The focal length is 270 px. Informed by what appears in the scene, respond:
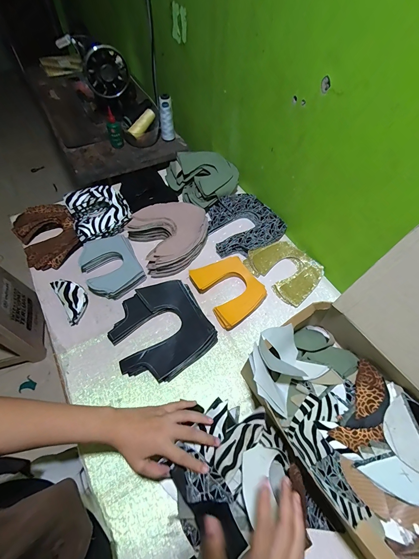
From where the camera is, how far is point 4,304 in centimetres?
104.5

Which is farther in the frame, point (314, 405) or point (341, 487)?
point (314, 405)

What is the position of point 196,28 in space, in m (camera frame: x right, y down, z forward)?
(-0.035, -0.669, 0.729)

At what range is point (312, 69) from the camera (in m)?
0.475

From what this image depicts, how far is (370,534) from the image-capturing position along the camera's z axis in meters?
0.328

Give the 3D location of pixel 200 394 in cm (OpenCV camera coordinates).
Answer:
(-1.7, 21.4, 51.1)

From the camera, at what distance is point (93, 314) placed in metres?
0.588

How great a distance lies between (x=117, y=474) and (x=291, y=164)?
0.674 meters

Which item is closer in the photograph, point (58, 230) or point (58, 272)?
point (58, 272)

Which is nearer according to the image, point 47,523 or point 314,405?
point 47,523

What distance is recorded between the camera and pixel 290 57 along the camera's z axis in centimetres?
50.7

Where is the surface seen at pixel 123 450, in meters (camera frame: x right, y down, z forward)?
(-0.120, 0.238, 0.381)

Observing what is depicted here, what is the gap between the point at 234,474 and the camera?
0.373 metres

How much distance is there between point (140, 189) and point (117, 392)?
0.542 m

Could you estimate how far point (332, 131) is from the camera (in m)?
0.489

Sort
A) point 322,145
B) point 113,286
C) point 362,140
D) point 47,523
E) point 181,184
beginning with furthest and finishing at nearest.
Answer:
point 181,184, point 113,286, point 322,145, point 362,140, point 47,523

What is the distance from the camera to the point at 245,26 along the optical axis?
1.851 feet

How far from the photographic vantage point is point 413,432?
0.416m

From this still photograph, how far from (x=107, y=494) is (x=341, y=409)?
39.5 centimetres

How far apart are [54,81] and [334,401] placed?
56.33 inches

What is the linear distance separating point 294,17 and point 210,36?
295 millimetres

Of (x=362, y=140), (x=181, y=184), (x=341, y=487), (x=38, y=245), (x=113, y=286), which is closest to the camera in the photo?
(x=341, y=487)

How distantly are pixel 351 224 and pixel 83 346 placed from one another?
0.585 meters
